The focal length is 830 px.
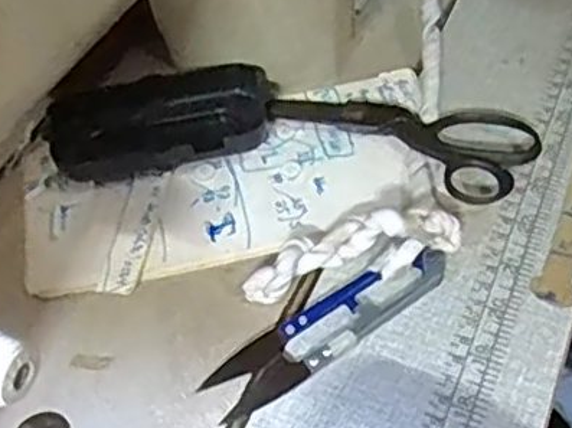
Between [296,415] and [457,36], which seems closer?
[296,415]

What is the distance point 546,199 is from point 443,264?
67 millimetres

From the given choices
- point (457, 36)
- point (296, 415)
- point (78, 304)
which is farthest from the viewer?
point (457, 36)

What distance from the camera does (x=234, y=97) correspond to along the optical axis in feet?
1.440

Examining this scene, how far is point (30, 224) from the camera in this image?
0.412 metres

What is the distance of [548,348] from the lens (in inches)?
13.75

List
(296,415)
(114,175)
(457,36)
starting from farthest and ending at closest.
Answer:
(457,36), (114,175), (296,415)

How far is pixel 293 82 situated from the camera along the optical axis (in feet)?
1.461

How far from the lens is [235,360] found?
36.0 centimetres

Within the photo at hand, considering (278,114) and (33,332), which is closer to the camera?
(33,332)

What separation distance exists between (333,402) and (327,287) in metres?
0.057

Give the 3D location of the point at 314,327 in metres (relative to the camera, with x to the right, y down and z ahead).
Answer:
(0.013, 0.050, 0.361)

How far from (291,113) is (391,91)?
0.056 meters

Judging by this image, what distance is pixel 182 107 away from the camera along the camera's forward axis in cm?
44.3

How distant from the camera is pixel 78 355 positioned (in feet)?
1.200

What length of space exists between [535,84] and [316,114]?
4.77 inches

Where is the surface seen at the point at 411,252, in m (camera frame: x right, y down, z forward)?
(0.056, 0.017, 0.366)

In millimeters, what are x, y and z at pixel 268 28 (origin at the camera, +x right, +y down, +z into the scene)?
(-9, -94, 417)

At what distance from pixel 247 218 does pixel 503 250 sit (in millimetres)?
123

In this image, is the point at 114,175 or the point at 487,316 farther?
the point at 114,175

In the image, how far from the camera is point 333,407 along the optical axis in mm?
341

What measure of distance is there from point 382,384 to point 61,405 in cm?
13.6

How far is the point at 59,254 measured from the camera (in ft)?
1.300
